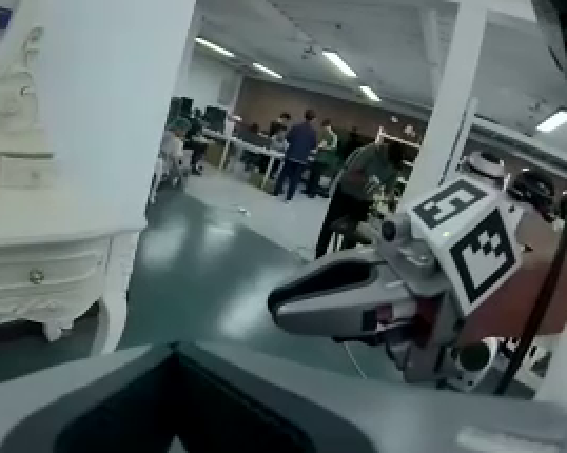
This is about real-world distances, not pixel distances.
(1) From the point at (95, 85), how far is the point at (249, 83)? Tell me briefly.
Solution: Straight-line distance, the point at (95, 85) to the point at (249, 83): 5.02m.
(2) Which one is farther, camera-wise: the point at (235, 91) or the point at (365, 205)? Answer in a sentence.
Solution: Of the point at (235, 91) and the point at (365, 205), the one sitting further away is the point at (235, 91).
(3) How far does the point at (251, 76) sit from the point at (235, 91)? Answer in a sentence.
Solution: The distance separating the point at (235, 91) and the point at (251, 76) is roughly 0.40m.
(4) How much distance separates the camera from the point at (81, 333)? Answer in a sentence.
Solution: Measured from the camera, the point at (81, 333) is 1.21m away.
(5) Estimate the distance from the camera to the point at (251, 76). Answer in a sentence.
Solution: Seen from the camera, the point at (251, 76) lies at a depth of 5.39m.
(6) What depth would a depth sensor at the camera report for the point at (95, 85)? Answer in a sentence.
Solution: Looking through the camera, the point at (95, 85) is about 0.84m away.
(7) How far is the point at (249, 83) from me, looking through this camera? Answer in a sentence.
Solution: The distance between the lens and the point at (249, 83) is 5.41m.
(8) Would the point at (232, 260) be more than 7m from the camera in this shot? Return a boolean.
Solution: false
